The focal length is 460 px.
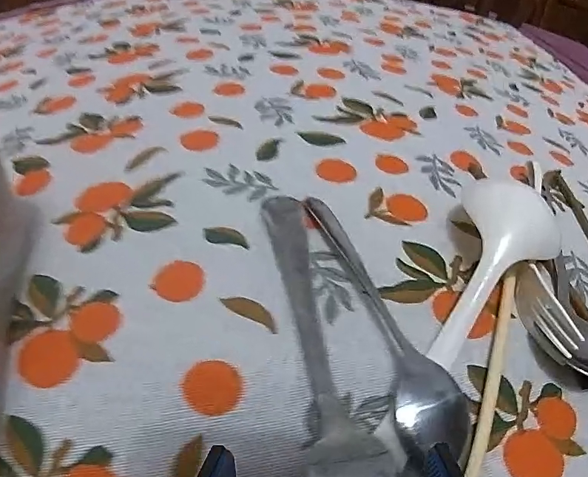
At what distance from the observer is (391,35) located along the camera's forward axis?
435 millimetres

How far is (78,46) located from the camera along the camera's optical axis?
0.367m

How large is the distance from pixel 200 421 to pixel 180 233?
0.088 m

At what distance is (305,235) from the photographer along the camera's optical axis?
20.0 cm

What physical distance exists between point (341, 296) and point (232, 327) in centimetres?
4.5

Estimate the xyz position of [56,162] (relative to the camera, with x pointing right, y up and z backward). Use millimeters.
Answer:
(-134, 50, -232)

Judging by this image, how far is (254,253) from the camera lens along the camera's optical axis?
7.54 inches

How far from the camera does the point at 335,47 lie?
38.4 cm

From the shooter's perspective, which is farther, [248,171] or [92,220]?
[248,171]

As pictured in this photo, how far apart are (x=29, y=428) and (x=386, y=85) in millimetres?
318

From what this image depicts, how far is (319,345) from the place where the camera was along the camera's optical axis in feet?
0.530

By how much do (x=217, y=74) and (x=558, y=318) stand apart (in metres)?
0.272

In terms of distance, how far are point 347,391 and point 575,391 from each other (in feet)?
0.329

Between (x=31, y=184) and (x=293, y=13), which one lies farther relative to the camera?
(x=293, y=13)

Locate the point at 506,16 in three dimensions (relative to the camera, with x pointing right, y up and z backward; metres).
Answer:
(0.363, 0.427, -0.695)

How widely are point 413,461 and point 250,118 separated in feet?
0.703

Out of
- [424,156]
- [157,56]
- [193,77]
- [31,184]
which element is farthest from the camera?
[157,56]

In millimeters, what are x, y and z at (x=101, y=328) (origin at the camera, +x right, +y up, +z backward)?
(-73, -31, -159)

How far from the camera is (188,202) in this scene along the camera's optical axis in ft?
0.696

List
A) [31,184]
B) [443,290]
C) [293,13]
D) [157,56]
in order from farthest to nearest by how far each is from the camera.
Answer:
1. [293,13]
2. [157,56]
3. [31,184]
4. [443,290]

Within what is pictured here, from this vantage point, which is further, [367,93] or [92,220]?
[367,93]

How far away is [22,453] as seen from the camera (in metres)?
0.120

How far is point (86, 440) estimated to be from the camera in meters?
0.127
